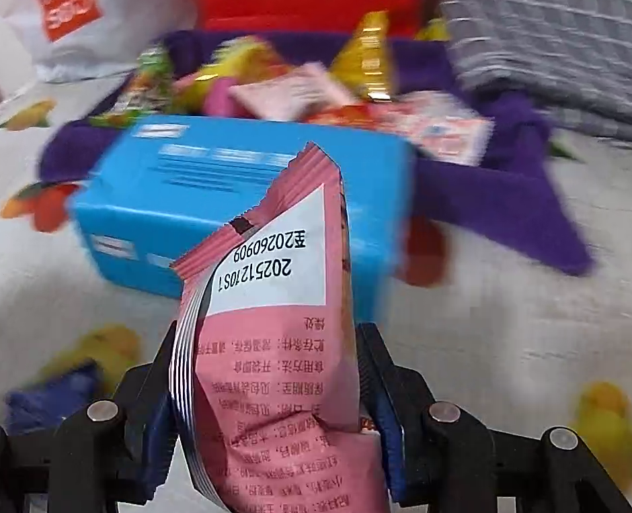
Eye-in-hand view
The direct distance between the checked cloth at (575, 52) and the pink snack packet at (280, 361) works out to 0.41 m.
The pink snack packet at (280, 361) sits 0.08 m from the camera.
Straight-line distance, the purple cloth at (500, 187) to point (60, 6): 0.47 m.
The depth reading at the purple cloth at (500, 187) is 0.21 m.
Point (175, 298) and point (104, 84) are 0.33 m apart.
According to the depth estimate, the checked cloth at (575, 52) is 0.31 m from the camera.
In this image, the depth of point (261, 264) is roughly 0.09 m.
